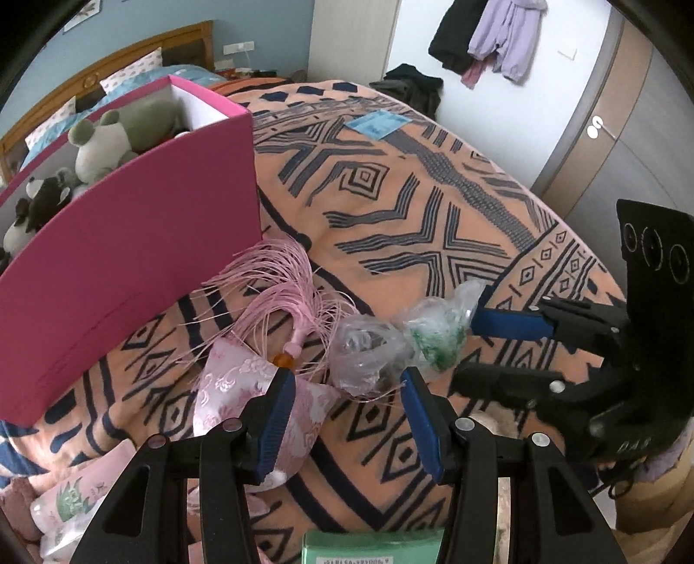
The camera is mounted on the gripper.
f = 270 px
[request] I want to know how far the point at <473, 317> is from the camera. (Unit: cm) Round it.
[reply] 15 cm.
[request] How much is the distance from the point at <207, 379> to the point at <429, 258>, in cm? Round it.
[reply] 18 cm.
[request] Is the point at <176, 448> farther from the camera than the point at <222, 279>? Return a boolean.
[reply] False
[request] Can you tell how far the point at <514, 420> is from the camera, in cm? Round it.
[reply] 14 cm.
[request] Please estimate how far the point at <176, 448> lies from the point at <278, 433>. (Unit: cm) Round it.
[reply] 4 cm.
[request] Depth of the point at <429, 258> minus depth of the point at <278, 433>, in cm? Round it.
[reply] 12 cm.
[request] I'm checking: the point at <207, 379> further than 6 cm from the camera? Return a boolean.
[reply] True
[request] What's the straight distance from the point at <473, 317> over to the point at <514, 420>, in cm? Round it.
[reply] 7 cm.
